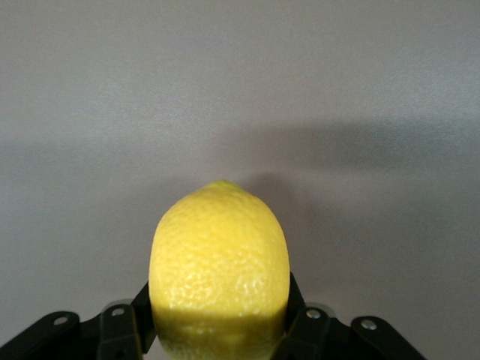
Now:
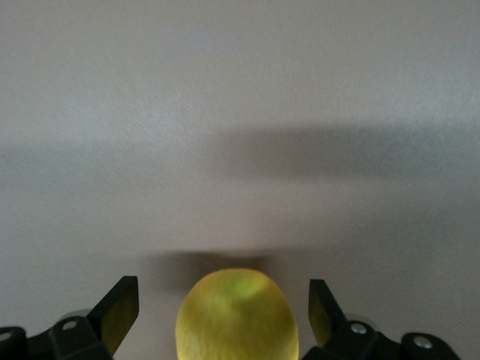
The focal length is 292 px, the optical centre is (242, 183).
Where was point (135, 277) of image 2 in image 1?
on the gripper
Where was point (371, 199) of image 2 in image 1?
[371, 160]
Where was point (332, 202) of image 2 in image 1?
[335, 164]
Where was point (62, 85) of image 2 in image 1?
[88, 56]
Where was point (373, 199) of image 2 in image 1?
[373, 160]
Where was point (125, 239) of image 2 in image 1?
[145, 199]
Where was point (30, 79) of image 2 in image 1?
[59, 50]
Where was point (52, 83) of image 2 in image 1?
[79, 54]
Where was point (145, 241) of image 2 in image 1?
[164, 200]
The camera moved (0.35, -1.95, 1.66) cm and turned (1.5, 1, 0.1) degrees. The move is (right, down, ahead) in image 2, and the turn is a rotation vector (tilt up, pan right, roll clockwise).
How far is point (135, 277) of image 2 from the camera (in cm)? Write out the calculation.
Same point in image 1: it moves with the camera, so can't triangulate
Depth ≈ 14.6 cm
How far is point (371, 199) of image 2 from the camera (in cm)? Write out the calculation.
Same point in image 1: (371, 160)
Lens distortion: small
Corrected for the turn = (371, 160) rotated by (-1.5, -1, -0.1) degrees = (365, 168)
Shift in y = 168 - 199 = -31 px
Pixels from centre = 168 - 183 = -15 px
Depth = (focal length × move down - pixels from centre × move ahead) / shift = (292 × (-1.95) - (-15) × 1.66) / (-31) = (-569.4 - (-24.9)) / (-31) = -544.5 / (-31) = 17.6 cm
